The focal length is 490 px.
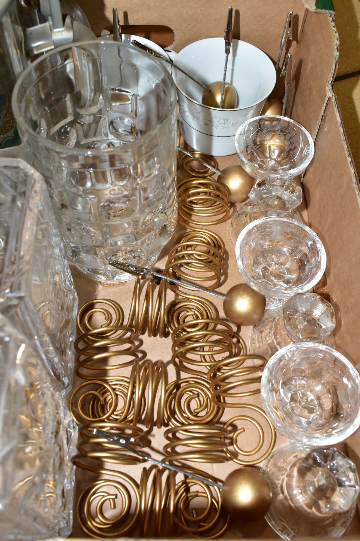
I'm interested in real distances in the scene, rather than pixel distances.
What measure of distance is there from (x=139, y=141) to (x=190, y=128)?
0.75 feet

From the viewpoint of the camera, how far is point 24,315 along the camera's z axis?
30 cm

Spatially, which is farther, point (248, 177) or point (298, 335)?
point (248, 177)

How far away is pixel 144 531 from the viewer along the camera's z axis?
0.35 m

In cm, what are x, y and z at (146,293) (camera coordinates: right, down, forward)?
(-3, 2, 43)

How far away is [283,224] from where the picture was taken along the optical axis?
0.48 m

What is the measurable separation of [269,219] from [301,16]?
26 cm

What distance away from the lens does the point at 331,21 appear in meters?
0.48

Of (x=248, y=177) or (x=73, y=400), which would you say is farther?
(x=248, y=177)

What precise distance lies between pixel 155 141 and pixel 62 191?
85 mm

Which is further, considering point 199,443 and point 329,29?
point 329,29

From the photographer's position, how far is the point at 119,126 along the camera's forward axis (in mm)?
500

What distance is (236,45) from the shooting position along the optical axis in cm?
57

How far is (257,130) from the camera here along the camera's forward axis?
534 mm

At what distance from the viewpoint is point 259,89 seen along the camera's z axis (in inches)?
22.1

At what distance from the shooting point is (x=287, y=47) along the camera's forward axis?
588 mm

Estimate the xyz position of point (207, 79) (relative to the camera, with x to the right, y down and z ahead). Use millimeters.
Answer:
(33, -231, 588)

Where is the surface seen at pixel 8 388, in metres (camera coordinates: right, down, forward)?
(-0.08, 0.06, 0.24)

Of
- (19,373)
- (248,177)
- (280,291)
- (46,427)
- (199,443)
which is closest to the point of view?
(19,373)

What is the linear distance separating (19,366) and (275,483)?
24 cm

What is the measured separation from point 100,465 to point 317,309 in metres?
0.23

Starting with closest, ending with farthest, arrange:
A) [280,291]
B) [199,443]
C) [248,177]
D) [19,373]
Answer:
[19,373] → [199,443] → [280,291] → [248,177]

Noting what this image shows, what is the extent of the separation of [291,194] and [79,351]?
27 centimetres
